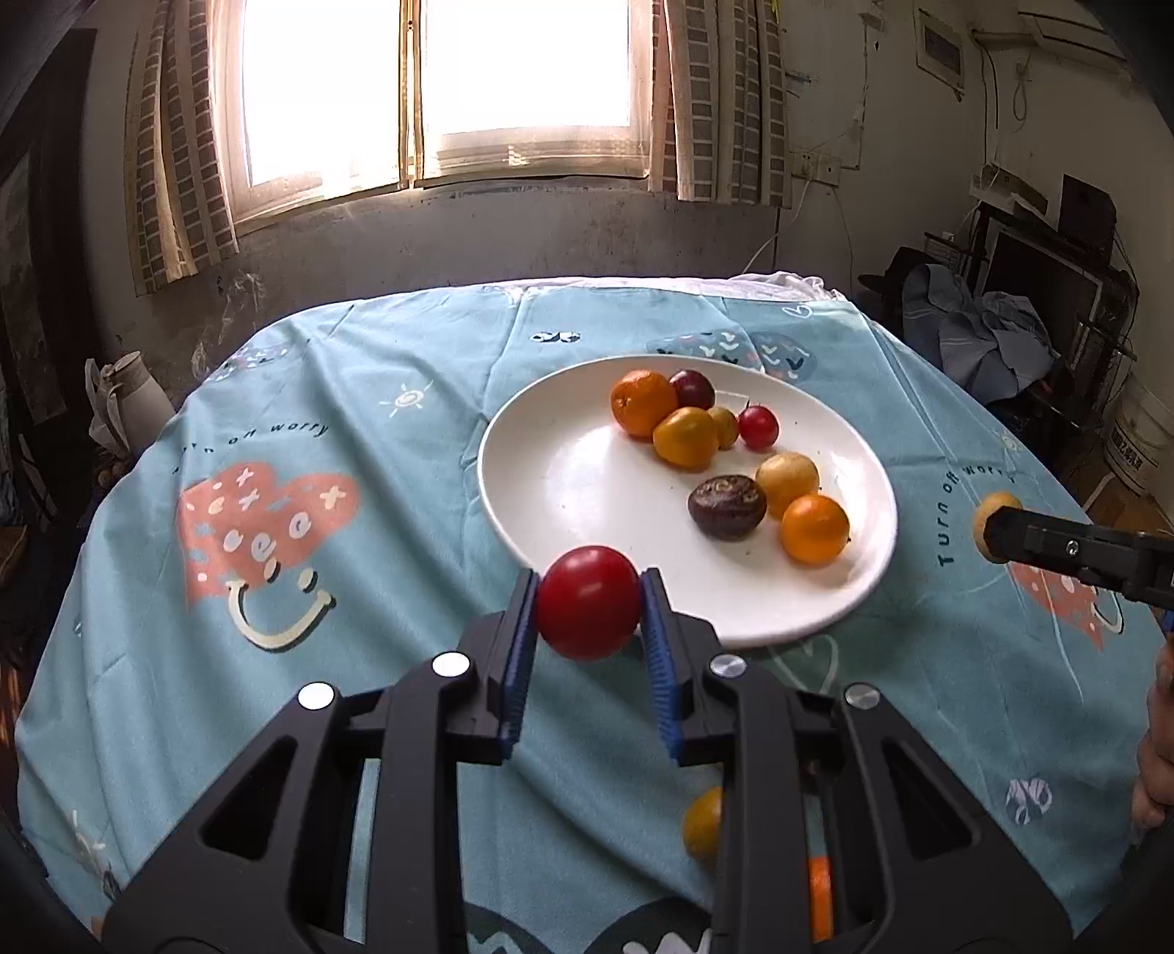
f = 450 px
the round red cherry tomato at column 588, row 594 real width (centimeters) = 2.7
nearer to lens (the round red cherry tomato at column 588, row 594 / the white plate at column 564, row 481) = round red cherry tomato
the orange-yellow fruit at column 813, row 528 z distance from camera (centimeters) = 21.1
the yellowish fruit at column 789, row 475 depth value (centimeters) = 23.8
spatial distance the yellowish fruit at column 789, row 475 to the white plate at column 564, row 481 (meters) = 0.135
